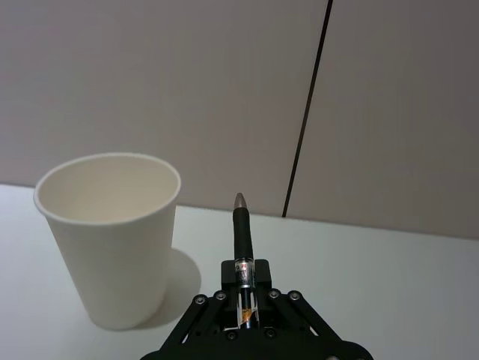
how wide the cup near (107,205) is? roughly 8.0 cm
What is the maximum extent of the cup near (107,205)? roughly 12.9 cm
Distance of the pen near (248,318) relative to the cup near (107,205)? roughly 15.1 cm
